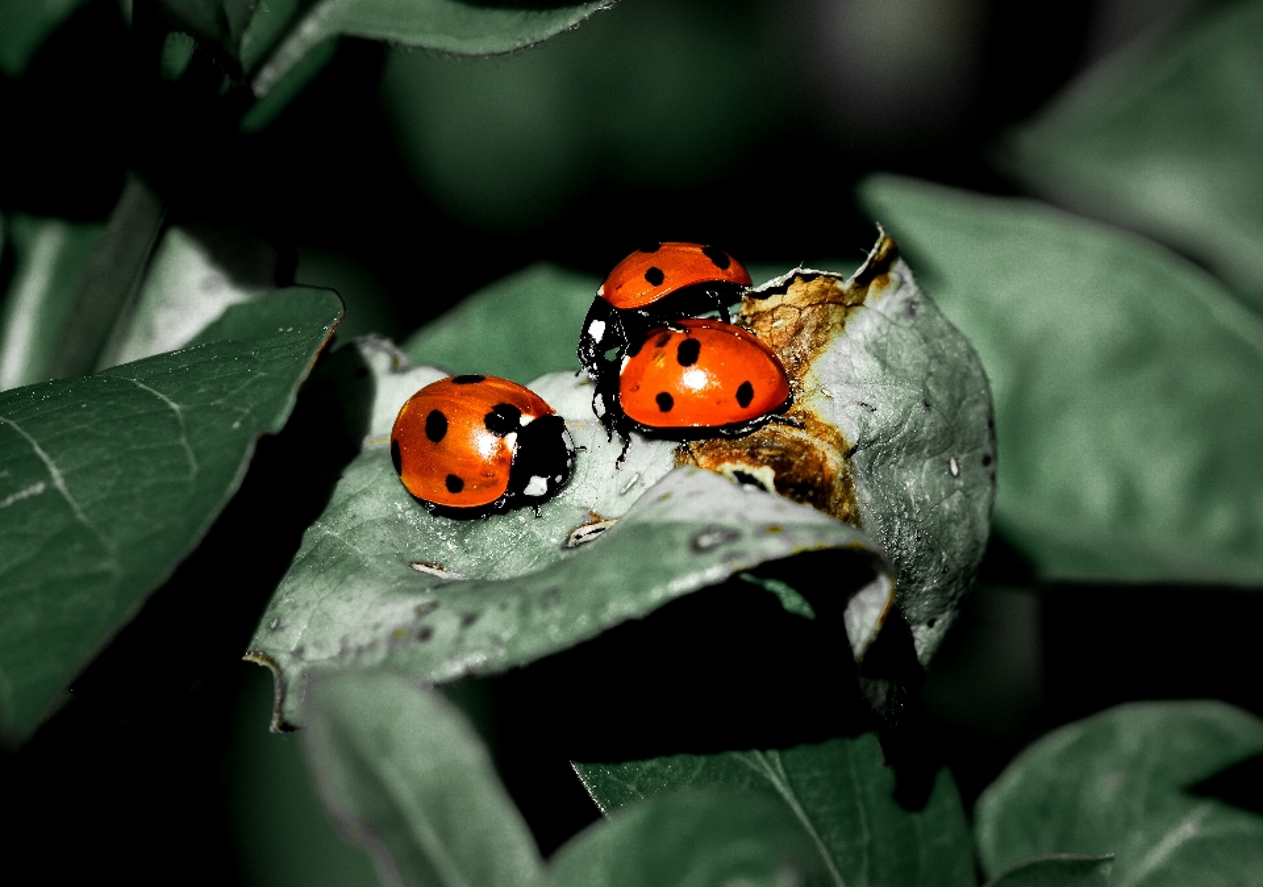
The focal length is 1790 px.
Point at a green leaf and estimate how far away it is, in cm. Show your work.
Pixel: (525, 556)
Edge pixels: (283, 582), (862, 534)
Span in the image = √((862 - 283)² + (582 - 534)²) = 581 px
Physical span ≈ 2.0 cm
Depth = focal length · physical span / span in the image = 1790 · 2.0 / 581 = 6.2 cm
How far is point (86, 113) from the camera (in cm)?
7.8
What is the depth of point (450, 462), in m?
0.070
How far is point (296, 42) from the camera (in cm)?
7.4
